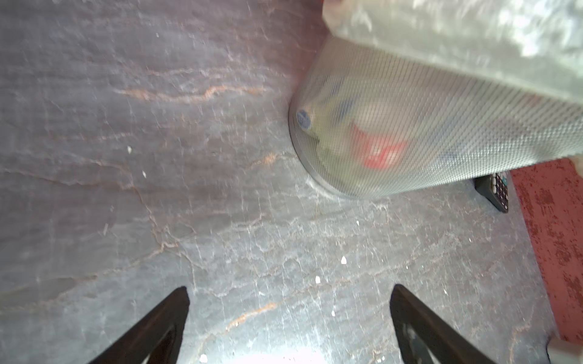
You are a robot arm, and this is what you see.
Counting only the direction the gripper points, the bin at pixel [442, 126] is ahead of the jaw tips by 9.4cm.
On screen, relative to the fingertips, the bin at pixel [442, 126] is higher.
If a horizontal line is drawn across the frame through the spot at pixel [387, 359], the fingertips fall above it.
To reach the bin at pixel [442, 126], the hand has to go right.
